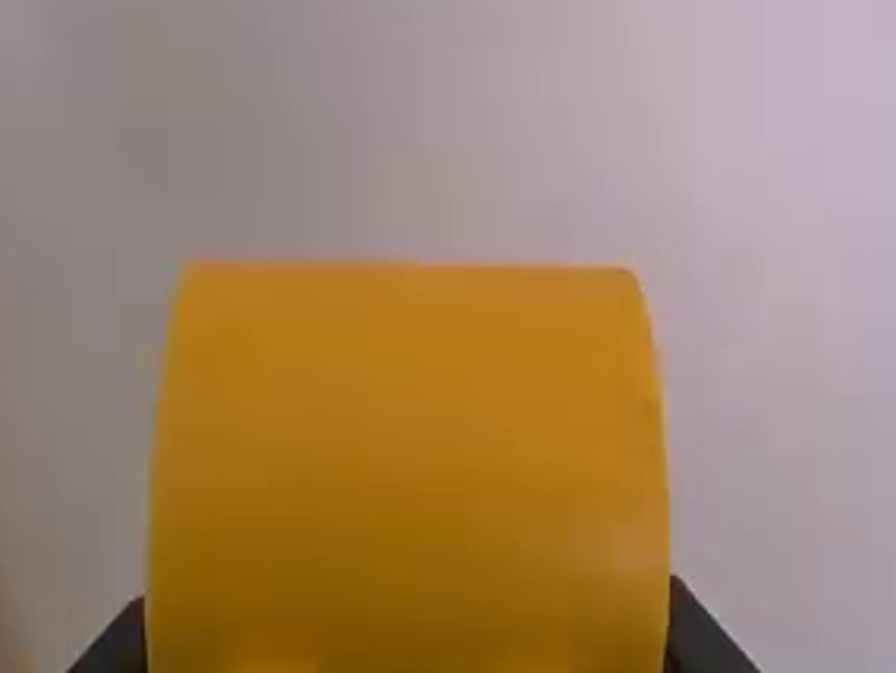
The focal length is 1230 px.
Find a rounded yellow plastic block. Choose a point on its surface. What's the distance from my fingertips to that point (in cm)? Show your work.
Where the fingertips would meet: pixel (401, 655), depth ≈ 9.5 cm
Rounded yellow plastic block: pixel (407, 608), depth ≈ 7.6 cm
Ahead = object depth - fingertip depth = 7.6 - 9.5 = -1.9 cm
Right of the fingertips ≈ 0.0 cm
Down from the fingertips ≈ -1.0 cm
Distance = sqrt(ahead^2 + right^2 + down^2) = sqrt((-1.9)^2 + 0.0^2 + (-1.0)^2) = 2.1 cm
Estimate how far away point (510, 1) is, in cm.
15.2
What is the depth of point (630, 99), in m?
0.153
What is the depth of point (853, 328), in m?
0.157
